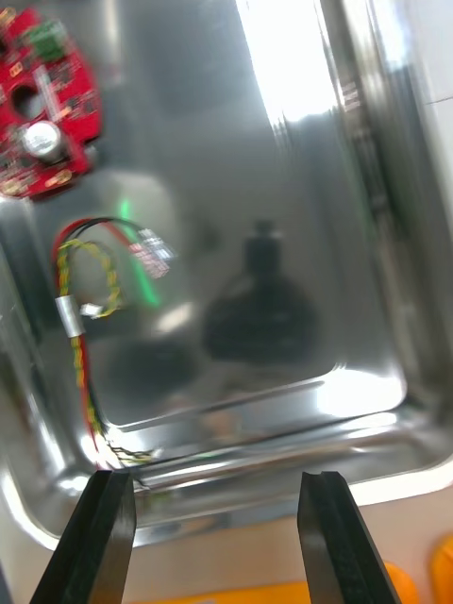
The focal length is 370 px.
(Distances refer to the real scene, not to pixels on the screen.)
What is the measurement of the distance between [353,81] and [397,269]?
0.096m

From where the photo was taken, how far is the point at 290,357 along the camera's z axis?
0.678 feet

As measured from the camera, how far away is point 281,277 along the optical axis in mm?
201

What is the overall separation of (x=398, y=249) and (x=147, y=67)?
0.525 ft

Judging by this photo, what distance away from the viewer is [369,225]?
192 mm

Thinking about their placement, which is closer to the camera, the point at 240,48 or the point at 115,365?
the point at 240,48

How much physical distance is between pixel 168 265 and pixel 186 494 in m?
0.132

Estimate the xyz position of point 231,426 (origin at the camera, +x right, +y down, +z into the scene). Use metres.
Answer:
(0.008, 0.072, 0.216)

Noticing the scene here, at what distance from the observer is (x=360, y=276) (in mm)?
197

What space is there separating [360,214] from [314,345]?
0.241ft

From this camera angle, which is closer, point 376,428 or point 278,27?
point 278,27

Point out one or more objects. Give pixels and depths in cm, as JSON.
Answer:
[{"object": "metal tray", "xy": [283, 188], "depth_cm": 19.5}, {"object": "round red circuit board", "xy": [42, 105], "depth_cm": 19.7}]

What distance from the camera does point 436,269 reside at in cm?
16.5

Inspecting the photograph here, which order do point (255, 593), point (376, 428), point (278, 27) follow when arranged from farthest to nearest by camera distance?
point (255, 593) → point (376, 428) → point (278, 27)

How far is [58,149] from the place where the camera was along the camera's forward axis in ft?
0.611

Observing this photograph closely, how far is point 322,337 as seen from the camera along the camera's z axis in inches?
8.00

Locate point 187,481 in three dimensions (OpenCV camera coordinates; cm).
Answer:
(-1.8, 10.7, 22.0)

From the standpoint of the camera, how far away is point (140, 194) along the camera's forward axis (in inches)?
7.98
